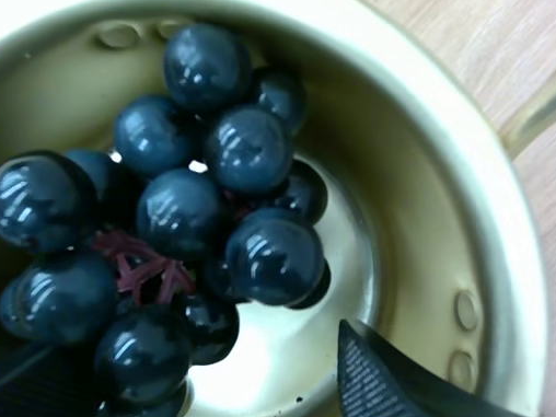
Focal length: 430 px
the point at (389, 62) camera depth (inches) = 3.5
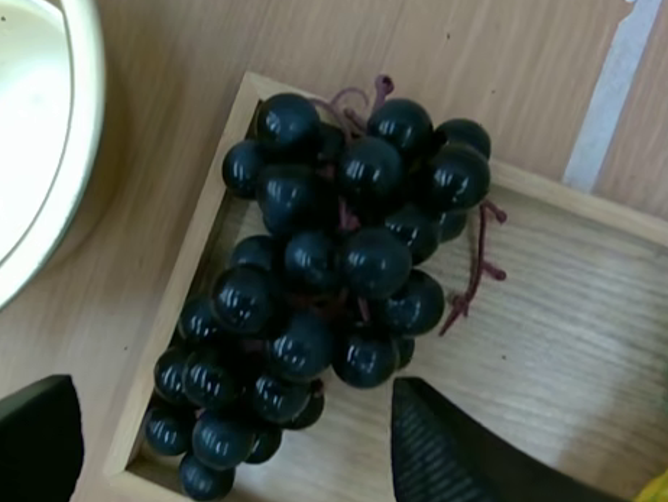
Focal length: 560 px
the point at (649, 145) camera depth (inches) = 8.7
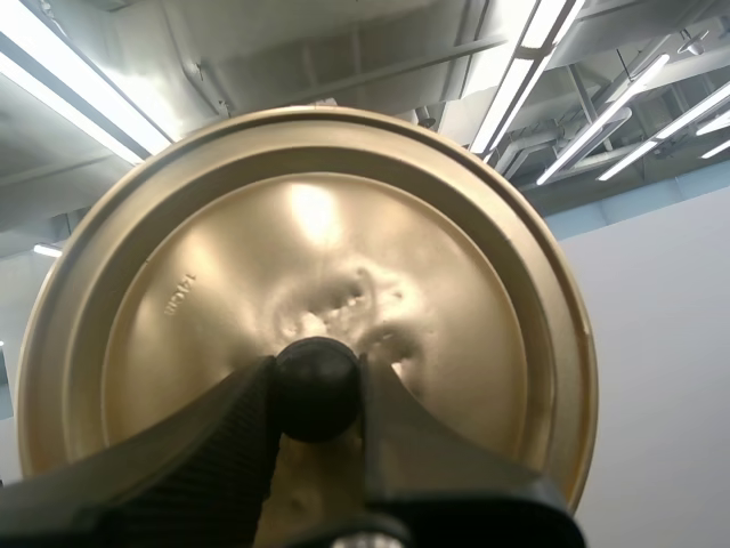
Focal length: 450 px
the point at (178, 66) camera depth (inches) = 83.6
